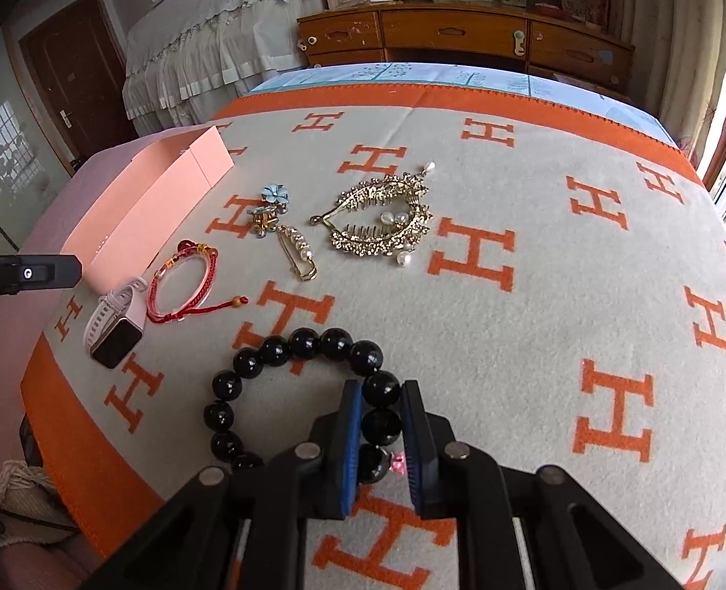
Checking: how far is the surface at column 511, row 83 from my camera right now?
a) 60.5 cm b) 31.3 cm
b
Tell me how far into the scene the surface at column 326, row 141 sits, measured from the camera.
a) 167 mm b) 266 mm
b
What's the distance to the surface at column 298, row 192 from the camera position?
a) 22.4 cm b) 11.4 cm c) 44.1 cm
a
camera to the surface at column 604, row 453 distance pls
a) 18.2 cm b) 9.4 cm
b
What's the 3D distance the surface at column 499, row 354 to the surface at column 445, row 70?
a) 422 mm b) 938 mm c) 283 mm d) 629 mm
a
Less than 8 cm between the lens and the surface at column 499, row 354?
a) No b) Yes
a
